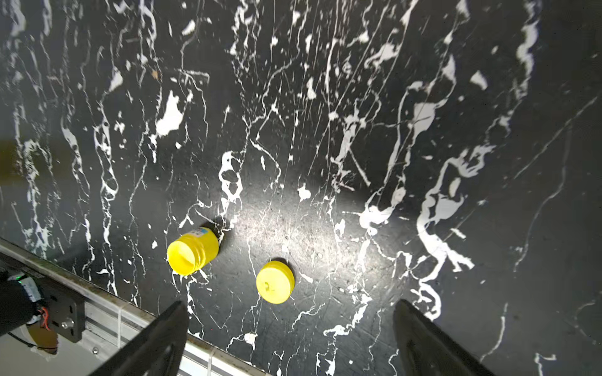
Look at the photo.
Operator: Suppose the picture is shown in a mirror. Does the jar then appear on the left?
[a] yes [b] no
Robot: b
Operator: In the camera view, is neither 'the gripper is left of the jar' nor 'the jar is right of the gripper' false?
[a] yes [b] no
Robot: b
